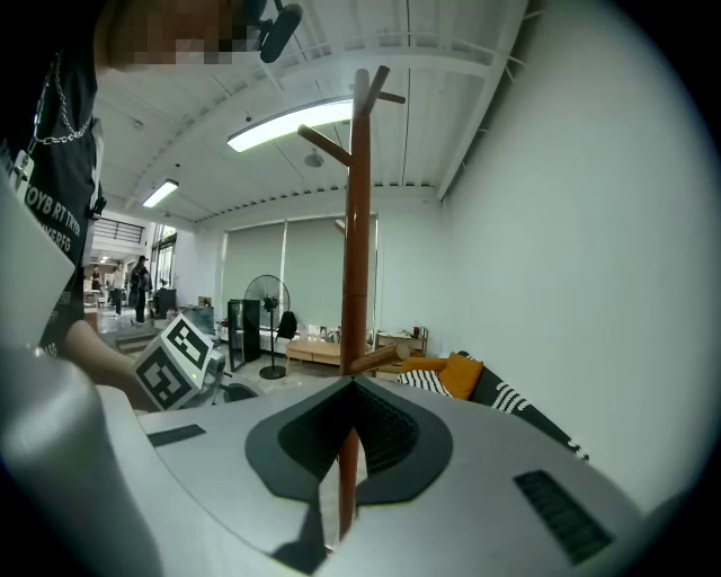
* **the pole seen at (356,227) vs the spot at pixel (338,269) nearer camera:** The pole seen at (356,227)
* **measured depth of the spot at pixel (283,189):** 2.16 metres
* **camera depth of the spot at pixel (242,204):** 2.43 metres
